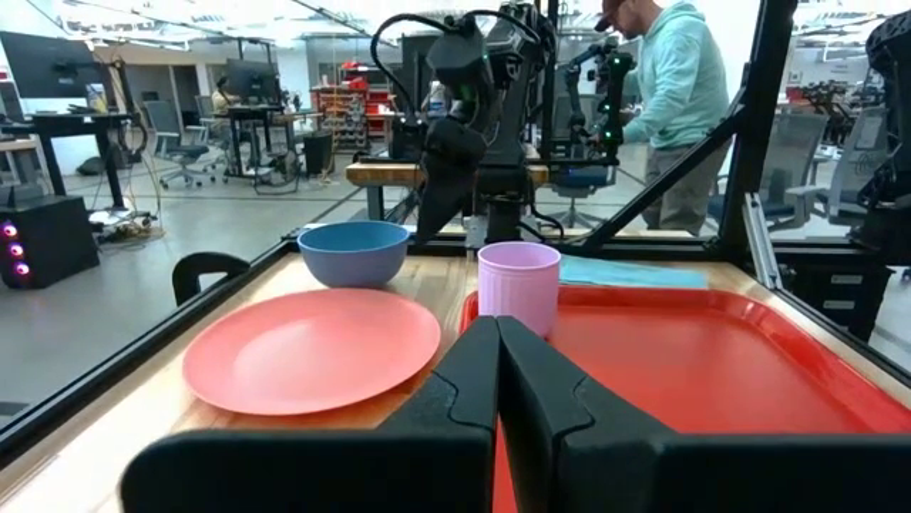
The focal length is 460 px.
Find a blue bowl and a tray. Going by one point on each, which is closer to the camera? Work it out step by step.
Blue bowl: at (359, 265), depth ≈ 58.0 cm
Tray: at (703, 356), depth ≈ 47.5 cm
Compare the depths: 47.5 < 58.0
Answer: tray
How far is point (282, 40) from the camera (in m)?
4.933
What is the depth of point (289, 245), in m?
0.786
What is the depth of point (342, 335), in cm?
52.4
